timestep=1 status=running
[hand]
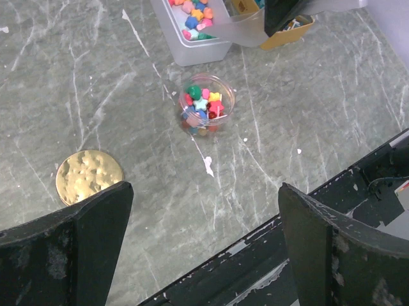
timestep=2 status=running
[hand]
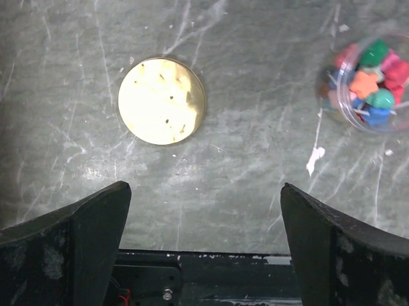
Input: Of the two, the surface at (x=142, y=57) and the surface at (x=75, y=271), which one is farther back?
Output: the surface at (x=142, y=57)
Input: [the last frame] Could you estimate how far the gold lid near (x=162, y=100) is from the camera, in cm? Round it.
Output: 26 centimetres
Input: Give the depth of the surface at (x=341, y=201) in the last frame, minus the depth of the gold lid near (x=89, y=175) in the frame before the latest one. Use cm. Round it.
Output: -6 centimetres
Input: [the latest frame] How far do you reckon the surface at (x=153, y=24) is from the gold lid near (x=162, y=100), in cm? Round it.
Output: 7 centimetres
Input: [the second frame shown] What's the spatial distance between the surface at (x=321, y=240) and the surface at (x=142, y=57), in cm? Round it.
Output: 23 centimetres
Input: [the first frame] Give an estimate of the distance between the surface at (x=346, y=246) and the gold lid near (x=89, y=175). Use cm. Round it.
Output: 35 centimetres
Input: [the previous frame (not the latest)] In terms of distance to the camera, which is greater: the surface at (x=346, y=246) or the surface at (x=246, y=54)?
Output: the surface at (x=246, y=54)
